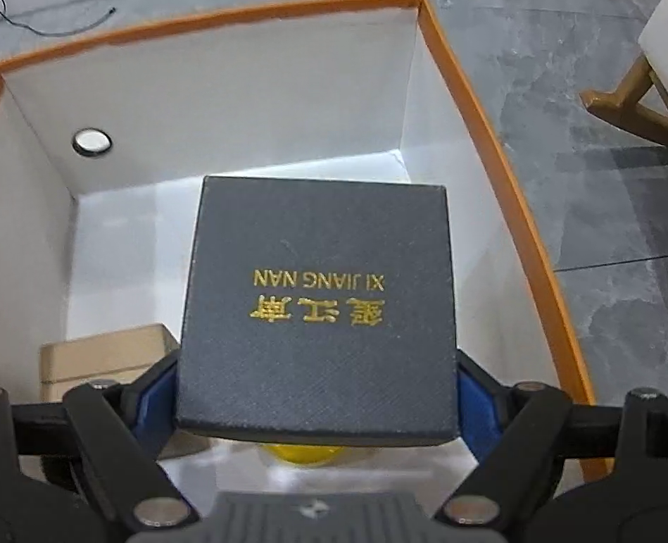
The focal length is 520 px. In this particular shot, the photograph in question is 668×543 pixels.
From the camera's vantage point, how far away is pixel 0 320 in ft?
0.645

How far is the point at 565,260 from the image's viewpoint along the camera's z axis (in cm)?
73.5

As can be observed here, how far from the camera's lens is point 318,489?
0.227 meters

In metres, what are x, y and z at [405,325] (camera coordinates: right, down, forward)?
(0.016, 0.012, 0.120)

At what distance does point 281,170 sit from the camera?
30.7cm

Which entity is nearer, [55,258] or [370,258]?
[370,258]

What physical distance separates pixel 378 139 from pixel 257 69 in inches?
3.52

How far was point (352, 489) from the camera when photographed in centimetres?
22.7

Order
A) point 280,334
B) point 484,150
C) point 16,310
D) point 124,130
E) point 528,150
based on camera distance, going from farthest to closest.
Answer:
point 528,150
point 124,130
point 16,310
point 484,150
point 280,334

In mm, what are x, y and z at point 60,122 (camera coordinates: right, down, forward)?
(-144, -77, 244)

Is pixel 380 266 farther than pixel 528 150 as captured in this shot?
No

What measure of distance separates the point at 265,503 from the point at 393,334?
64mm

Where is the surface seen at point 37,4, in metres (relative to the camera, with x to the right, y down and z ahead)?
(-0.756, -0.668, 1.060)

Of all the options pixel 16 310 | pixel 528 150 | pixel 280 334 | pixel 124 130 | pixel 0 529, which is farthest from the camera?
pixel 528 150

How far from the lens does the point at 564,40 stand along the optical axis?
0.988 meters

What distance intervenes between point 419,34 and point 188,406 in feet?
0.649

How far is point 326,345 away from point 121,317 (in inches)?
7.30

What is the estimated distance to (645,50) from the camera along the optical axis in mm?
589

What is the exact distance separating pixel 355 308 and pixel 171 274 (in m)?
0.182

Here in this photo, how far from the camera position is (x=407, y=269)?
0.125 m

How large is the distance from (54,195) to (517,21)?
105.9 cm

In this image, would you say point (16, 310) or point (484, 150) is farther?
point (16, 310)

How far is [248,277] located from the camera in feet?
0.401
